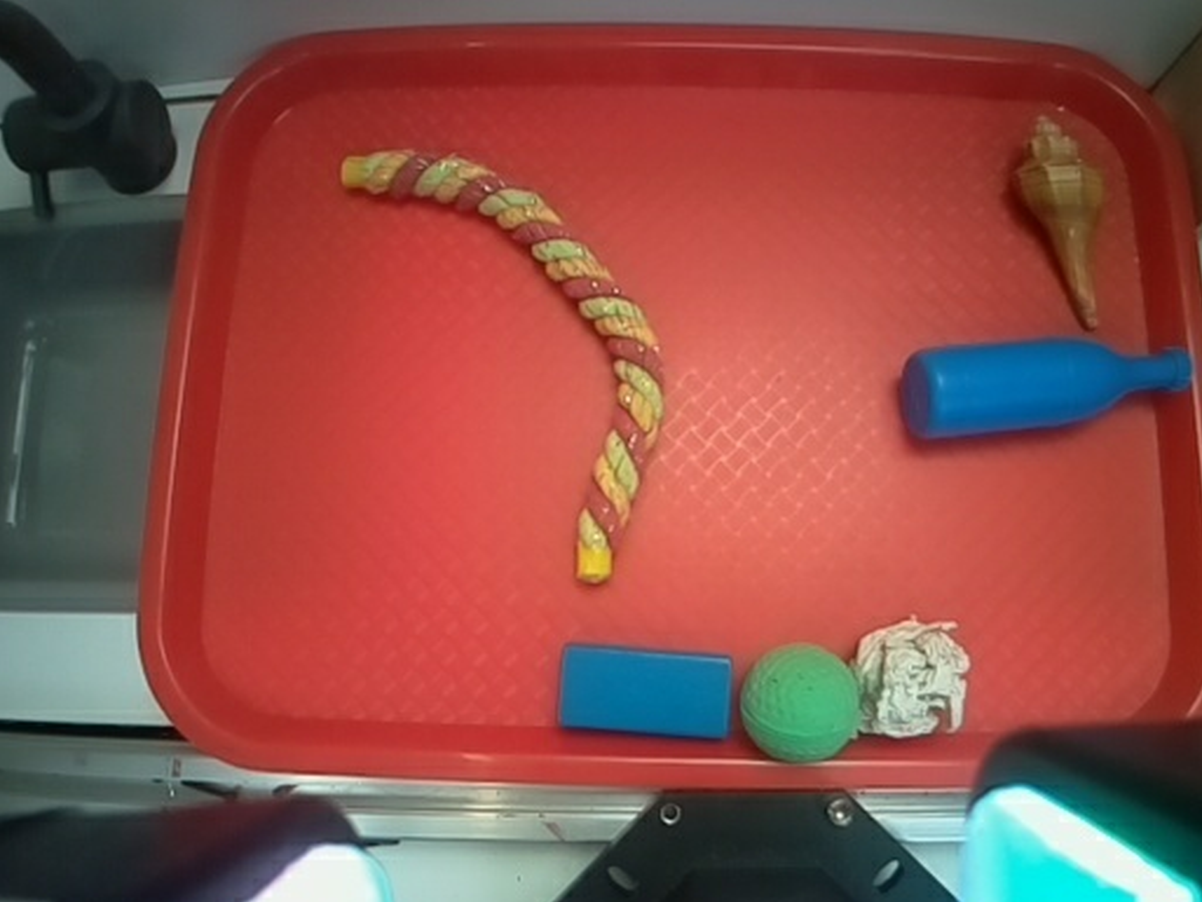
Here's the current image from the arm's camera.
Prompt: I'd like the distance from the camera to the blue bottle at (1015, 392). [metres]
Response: approx. 0.283 m

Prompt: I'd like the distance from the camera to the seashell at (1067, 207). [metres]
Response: approx. 0.298 m

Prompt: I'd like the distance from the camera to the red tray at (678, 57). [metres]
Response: approx. 0.311 m

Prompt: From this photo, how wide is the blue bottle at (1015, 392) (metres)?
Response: approx. 0.033 m

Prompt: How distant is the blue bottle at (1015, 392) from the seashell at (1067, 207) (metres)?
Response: approx. 0.084 m

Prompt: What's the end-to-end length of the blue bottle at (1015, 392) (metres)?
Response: approx. 0.117 m

